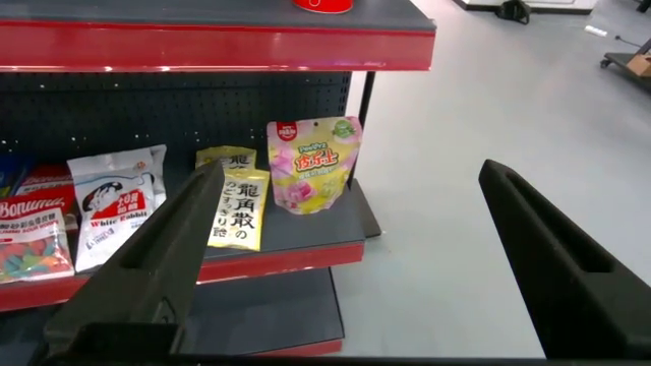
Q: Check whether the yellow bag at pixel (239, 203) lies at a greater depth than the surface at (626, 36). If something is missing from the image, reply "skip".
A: No.
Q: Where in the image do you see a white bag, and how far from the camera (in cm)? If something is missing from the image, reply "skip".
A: (112, 198), 62 centimetres
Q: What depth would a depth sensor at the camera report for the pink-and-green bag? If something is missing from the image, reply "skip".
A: 62 centimetres.
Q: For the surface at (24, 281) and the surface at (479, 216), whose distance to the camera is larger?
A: The surface at (479, 216).
